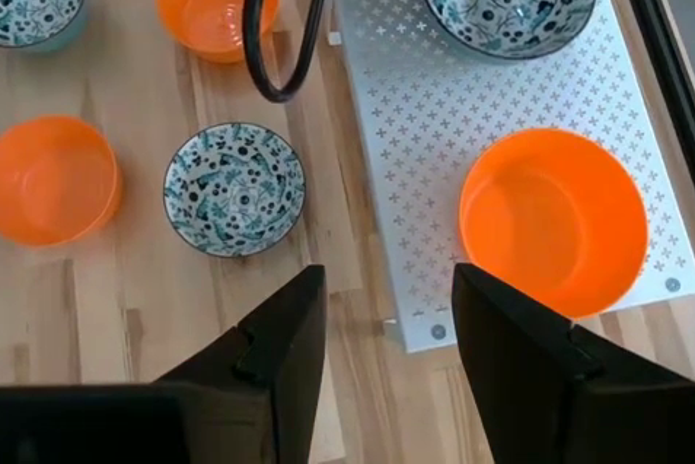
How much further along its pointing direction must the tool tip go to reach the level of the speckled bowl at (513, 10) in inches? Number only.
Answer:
11.5
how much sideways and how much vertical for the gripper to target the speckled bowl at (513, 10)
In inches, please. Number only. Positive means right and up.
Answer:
+4.5, +2.6
